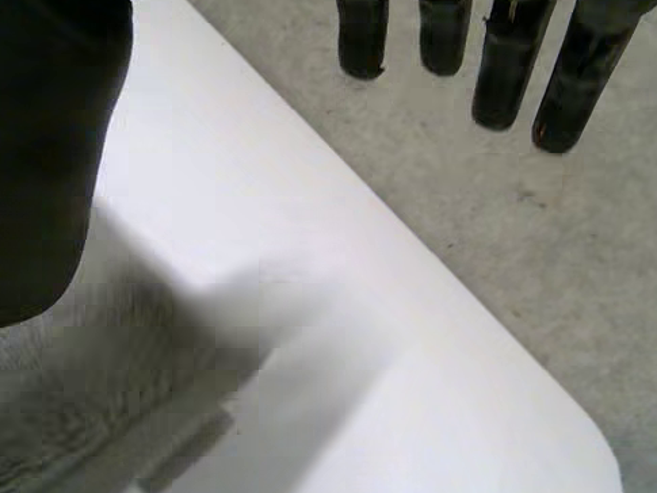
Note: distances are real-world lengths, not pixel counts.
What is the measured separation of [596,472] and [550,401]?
6.7 cm

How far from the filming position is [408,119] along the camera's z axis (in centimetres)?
53.7

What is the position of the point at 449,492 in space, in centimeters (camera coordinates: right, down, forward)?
(6.4, 13.0, 27.7)

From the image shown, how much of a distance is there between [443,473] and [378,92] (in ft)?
1.244

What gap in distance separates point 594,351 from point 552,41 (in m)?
0.294

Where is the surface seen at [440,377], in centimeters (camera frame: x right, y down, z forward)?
(7.8, 9.1, 36.6)

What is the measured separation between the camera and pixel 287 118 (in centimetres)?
55.0

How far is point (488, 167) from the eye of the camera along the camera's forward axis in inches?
20.29

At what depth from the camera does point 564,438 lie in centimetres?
44.0

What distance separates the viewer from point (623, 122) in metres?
0.462

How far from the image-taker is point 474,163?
520mm

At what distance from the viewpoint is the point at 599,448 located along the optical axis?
481 millimetres

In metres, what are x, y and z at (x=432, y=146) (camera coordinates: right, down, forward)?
(0.104, -0.099, 0.533)

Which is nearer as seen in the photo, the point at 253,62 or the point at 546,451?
the point at 546,451

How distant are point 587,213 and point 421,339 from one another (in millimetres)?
221

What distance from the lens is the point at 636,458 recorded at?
515 millimetres

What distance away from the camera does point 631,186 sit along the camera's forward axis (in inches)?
18.47

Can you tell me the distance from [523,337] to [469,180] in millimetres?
168

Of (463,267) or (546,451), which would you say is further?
(463,267)

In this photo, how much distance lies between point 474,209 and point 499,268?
65 mm
